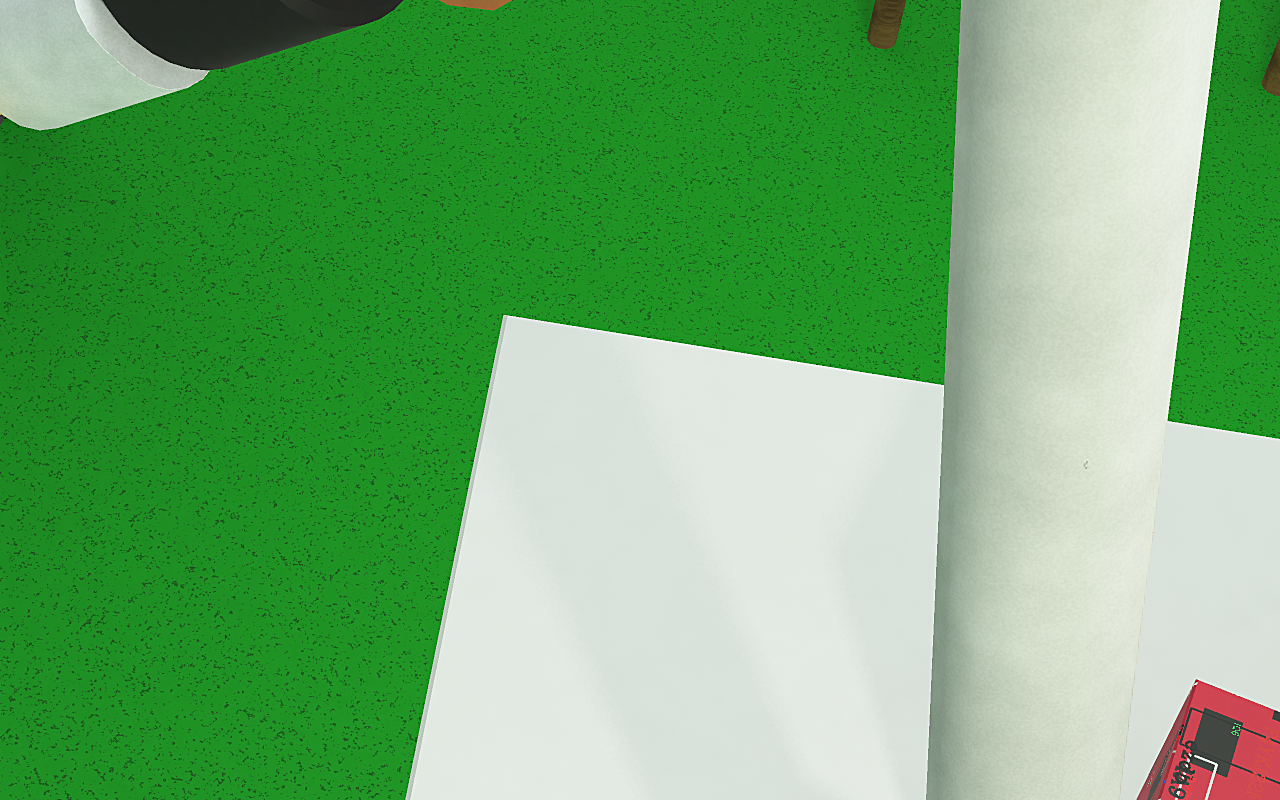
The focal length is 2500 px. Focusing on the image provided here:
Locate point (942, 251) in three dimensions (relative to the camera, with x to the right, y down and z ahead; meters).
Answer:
(0.263, -0.129, 2.176)

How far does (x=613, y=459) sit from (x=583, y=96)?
1.21m

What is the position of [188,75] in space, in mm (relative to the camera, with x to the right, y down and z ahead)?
(-120, -86, 663)

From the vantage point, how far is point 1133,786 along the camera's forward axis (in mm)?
1003

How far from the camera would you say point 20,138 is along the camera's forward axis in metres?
2.14

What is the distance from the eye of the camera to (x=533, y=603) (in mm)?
1029

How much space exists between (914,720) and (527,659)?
0.16 m

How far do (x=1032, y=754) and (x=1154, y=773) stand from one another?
0.896 ft

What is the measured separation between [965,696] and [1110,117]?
0.17 metres

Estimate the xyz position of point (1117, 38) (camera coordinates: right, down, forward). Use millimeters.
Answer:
(87, -66, 456)

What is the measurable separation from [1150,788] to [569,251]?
52.30 inches

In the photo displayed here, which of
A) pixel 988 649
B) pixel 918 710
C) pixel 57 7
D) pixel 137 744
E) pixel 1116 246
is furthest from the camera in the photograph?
pixel 137 744

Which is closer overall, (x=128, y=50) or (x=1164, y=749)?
(x=128, y=50)

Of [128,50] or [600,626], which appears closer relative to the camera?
[128,50]

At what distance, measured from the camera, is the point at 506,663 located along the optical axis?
1.01 m

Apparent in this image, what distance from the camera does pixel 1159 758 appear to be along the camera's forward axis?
0.85 metres

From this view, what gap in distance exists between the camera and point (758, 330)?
2.09 m

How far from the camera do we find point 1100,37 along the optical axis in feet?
1.50

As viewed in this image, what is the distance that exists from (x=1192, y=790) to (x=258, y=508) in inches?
47.39

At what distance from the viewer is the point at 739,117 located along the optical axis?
7.413 ft

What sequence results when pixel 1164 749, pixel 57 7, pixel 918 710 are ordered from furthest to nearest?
pixel 918 710
pixel 1164 749
pixel 57 7

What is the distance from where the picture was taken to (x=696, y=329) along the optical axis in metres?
2.08

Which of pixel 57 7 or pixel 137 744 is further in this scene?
pixel 137 744
